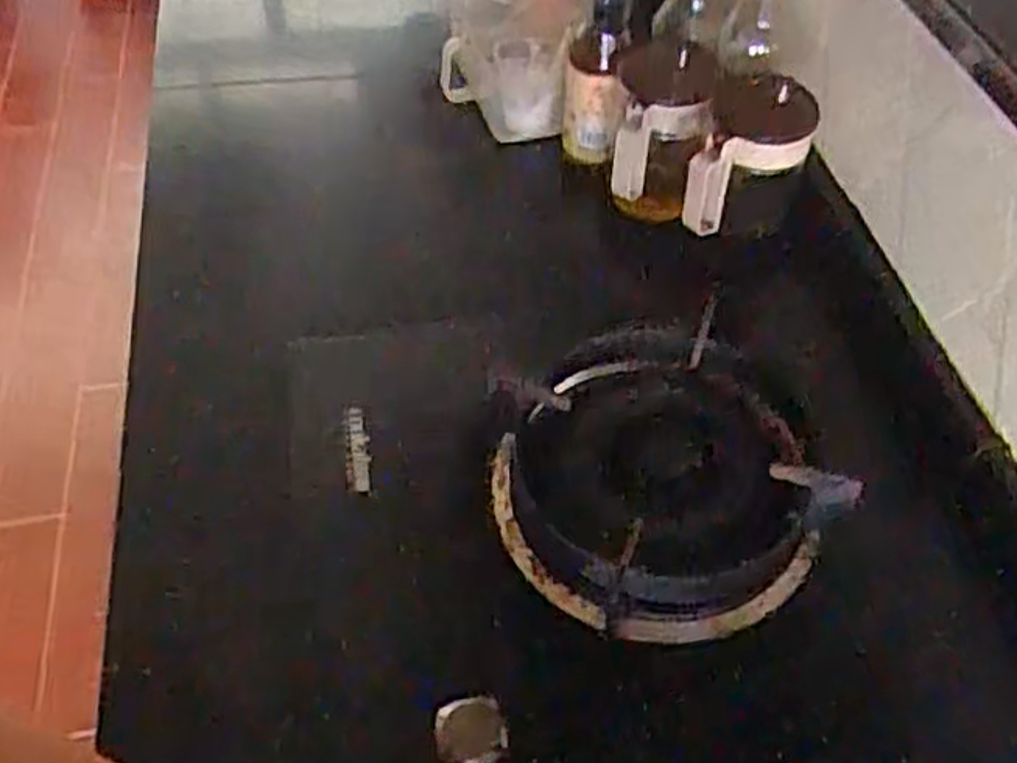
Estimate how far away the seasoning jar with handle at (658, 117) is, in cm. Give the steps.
Opposite edges: (677, 37), (635, 217)
Real size ≈ 16.4 cm
Size in pixels = sqrt((677 - 635)^2 + (217 - 37)^2) = 185 px
Focal length ≈ 990 px
Distance = focal length * real size / size in pixels = 990 * 16.4 / 185 = 87.8 cm
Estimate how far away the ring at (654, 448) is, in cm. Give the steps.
Opposite edges: (562, 358), (760, 622)
Real size ≈ 22.3 cm
Size in pixels = sqrt((760 - 562)^2 + (622 - 358)^2) = 330 px
Distance = focal length * real size / size in pixels = 990 * 22.3 / 330 = 66.9 cm
